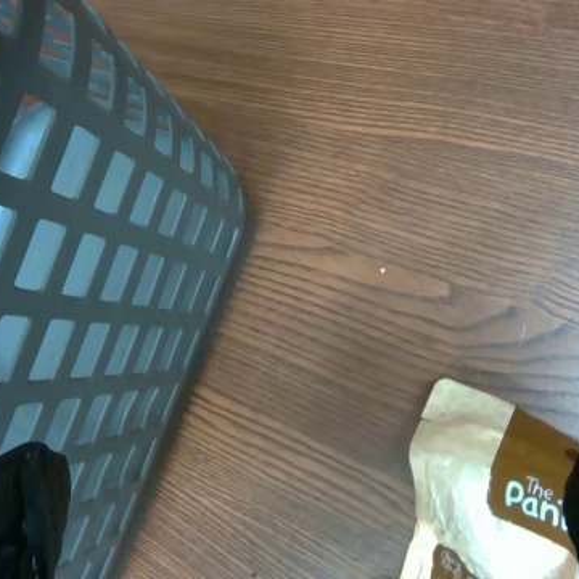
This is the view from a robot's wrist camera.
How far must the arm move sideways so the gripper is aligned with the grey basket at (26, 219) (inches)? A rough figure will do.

4 inches left, roughly.

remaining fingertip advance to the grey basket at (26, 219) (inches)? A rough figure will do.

4 inches more.

